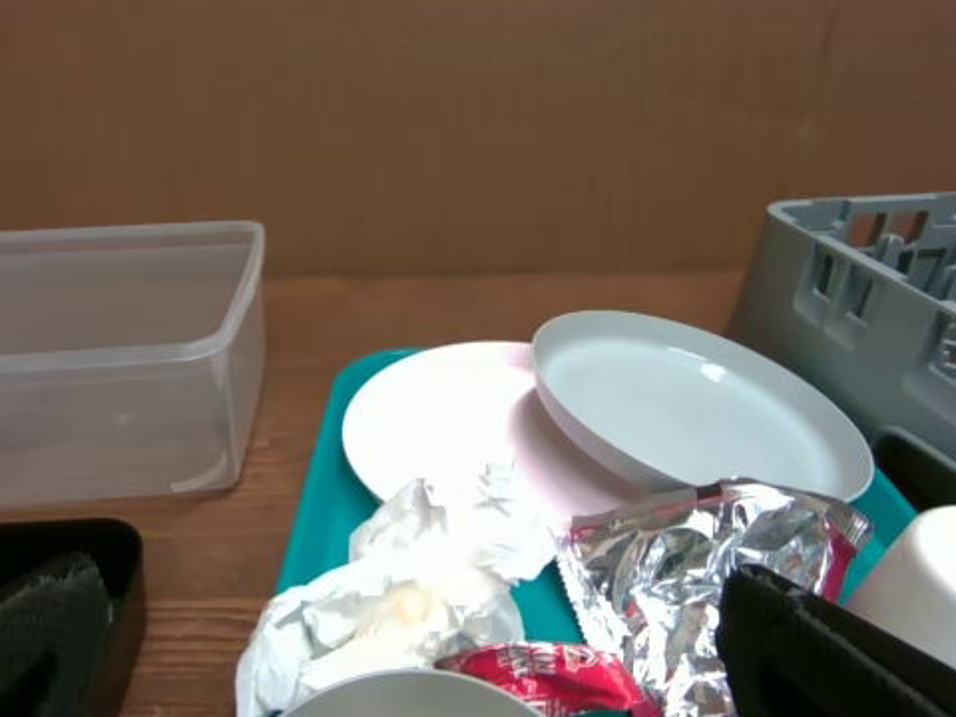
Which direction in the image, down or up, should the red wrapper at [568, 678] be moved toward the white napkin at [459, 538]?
up

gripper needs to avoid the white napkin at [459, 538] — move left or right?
left

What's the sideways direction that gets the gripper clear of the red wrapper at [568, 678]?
left

